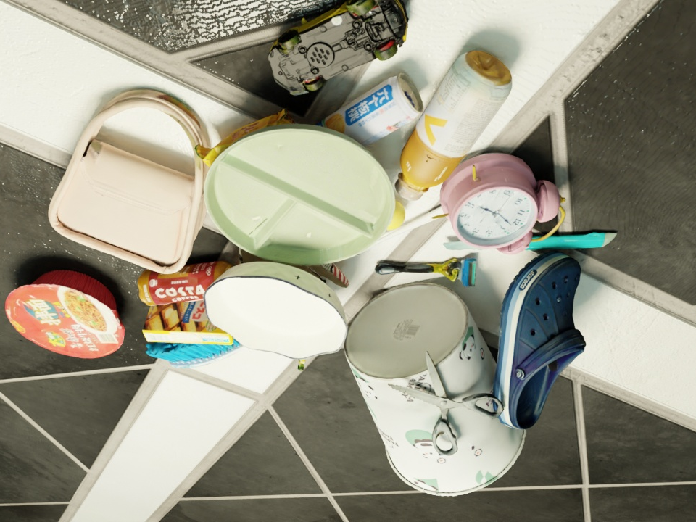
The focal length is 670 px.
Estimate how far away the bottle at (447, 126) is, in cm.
75.2
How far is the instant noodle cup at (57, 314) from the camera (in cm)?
109.0
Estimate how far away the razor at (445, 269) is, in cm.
95.4
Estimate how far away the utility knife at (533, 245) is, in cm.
89.6
